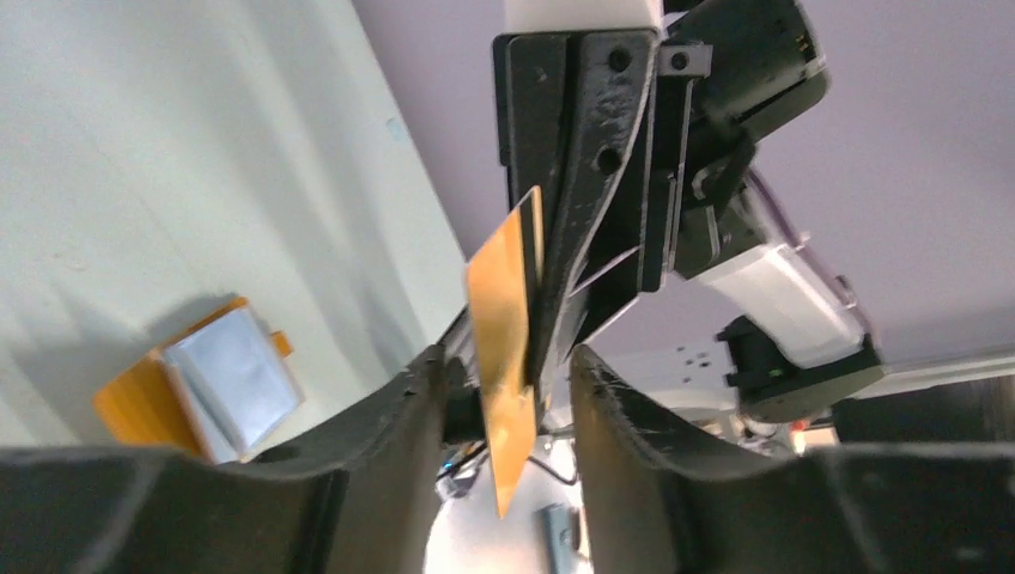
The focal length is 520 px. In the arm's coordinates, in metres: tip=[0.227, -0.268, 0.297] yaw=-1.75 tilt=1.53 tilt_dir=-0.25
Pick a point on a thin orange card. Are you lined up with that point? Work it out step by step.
Thin orange card: pixel (503, 316)
Going straight down, the gripper lands at: (505, 353)
Offset right in the picture: about -0.017 m
Offset up in the picture: about 0.001 m
Picture right, in the arm's axes = (cos(yaw), sin(yaw)) = (cos(-1.75), sin(-1.75)) = (-0.178, -0.984)
Picture up, in the arm's axes = (-sin(yaw), cos(yaw)) = (0.984, -0.178)
Move = offset right * picture right + offset up * picture up = -0.017 * (-0.178, -0.984) + 0.001 * (0.984, -0.178) = (0.004, 0.017) m
Target = tip + move = (0.227, -0.268) + (0.004, 0.017) = (0.231, -0.251) m
Distance to move = sqrt(0.004^2 + 0.017^2) = 0.017 m
Lined up (within 0.02 m)? 0.017 < 0.02, so yes
